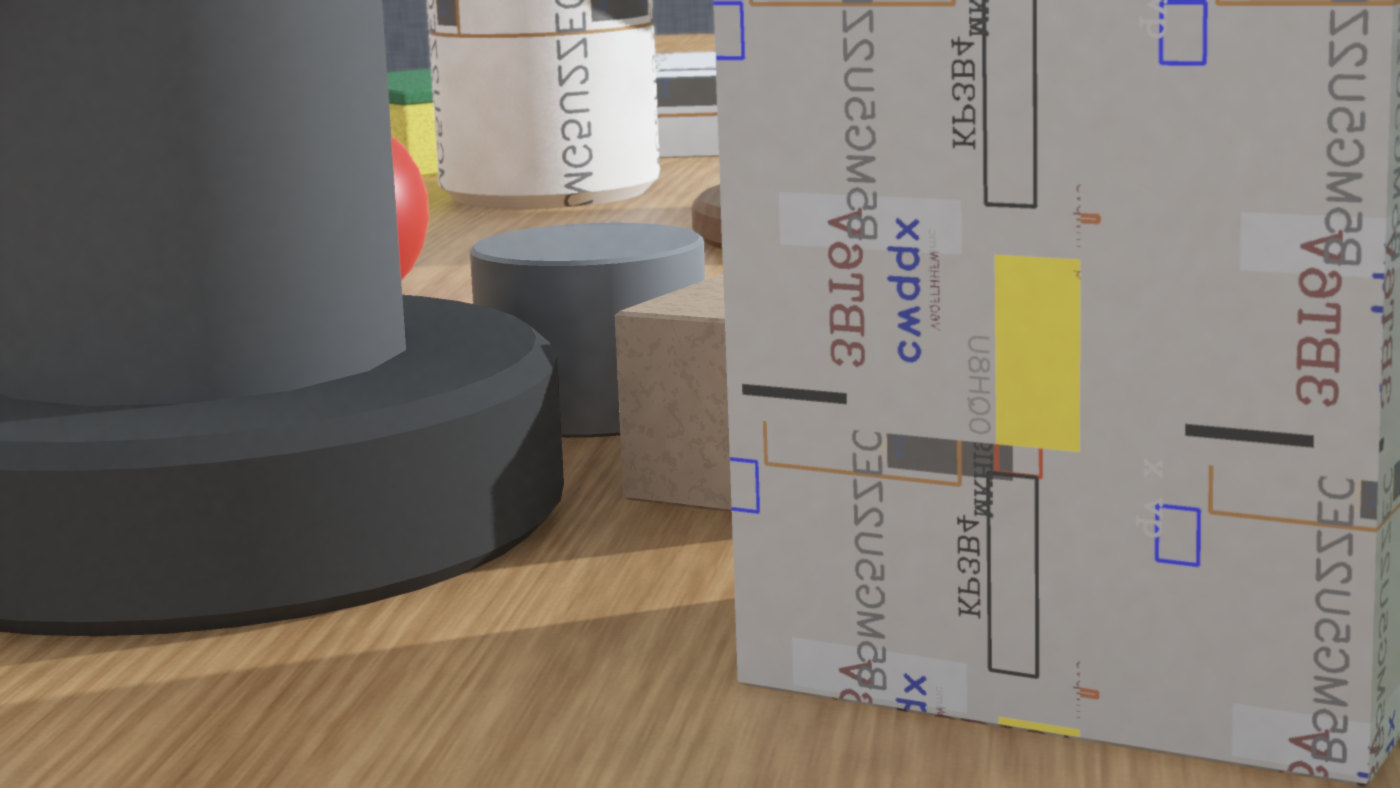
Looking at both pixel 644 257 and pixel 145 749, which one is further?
pixel 644 257

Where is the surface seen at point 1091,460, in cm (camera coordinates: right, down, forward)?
(5.5, 0.9, 32.5)

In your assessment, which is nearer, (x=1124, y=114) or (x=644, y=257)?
(x=1124, y=114)

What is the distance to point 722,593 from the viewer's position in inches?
16.11

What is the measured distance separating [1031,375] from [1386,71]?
0.07m

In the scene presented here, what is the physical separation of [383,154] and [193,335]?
0.178ft

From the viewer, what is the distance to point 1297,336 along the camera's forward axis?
30.6 cm

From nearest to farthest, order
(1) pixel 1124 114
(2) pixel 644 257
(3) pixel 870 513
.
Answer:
(1) pixel 1124 114, (3) pixel 870 513, (2) pixel 644 257

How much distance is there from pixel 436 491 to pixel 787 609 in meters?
0.09

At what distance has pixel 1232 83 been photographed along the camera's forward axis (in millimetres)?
303

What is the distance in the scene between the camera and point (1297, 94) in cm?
29.9

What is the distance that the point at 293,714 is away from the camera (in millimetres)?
359

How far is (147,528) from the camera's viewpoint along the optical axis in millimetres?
391

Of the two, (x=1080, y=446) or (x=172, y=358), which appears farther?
(x=172, y=358)

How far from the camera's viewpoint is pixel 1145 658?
0.33 meters

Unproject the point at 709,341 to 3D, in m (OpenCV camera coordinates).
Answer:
(0.002, -0.010, 0.452)

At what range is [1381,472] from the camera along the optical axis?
0.31 meters

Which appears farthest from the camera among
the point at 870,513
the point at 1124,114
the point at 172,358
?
the point at 172,358

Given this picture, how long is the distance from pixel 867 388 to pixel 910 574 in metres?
0.03

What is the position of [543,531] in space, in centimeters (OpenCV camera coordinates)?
(-3.1, 2.7, 45.1)

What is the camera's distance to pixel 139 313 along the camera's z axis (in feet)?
1.35

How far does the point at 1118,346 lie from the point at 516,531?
0.494 feet

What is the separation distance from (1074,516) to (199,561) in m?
0.15
